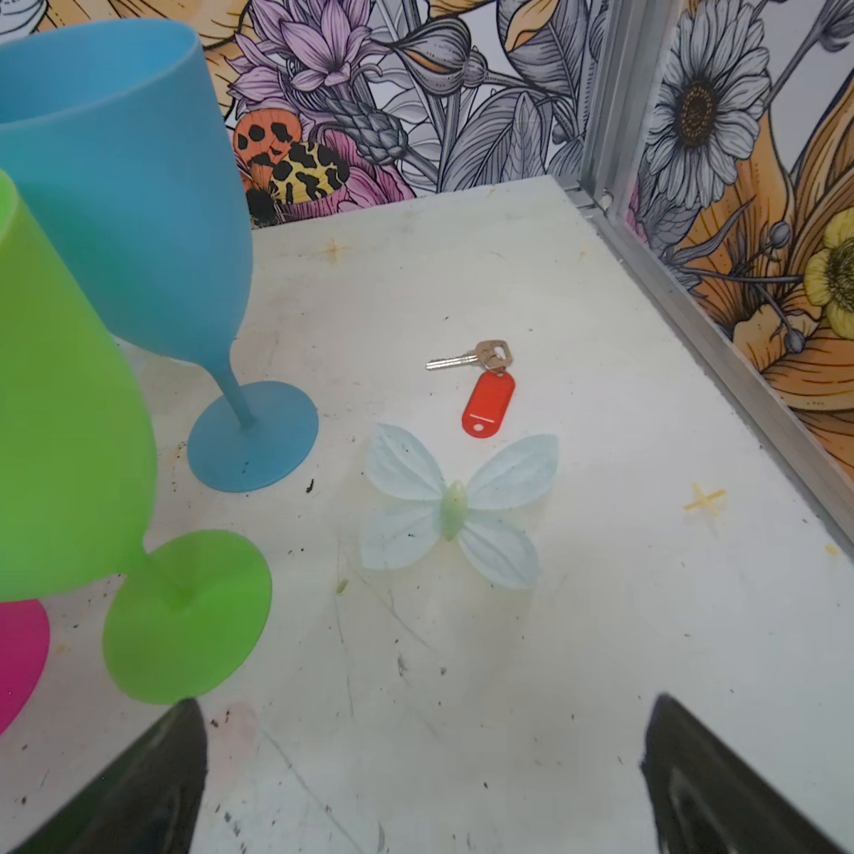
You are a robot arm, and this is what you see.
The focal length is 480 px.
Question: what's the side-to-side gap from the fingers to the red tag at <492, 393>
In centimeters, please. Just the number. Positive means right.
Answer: 3.7

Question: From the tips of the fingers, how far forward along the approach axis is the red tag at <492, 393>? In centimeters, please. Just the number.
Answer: 20.3

